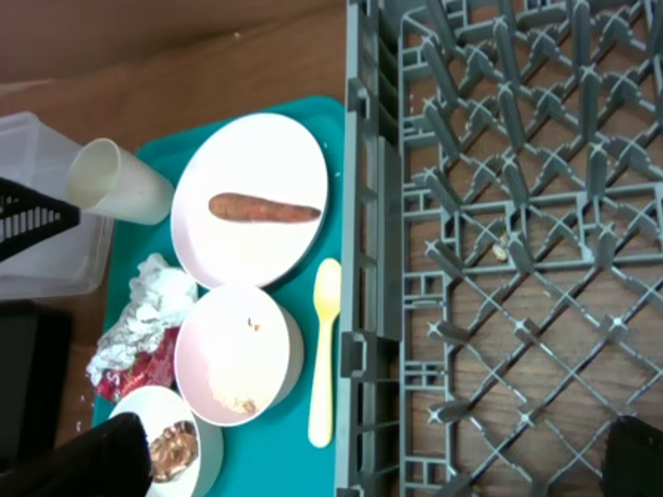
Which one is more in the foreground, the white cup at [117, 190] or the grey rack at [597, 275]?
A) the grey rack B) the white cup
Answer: A
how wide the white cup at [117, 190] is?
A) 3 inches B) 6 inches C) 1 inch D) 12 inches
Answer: A
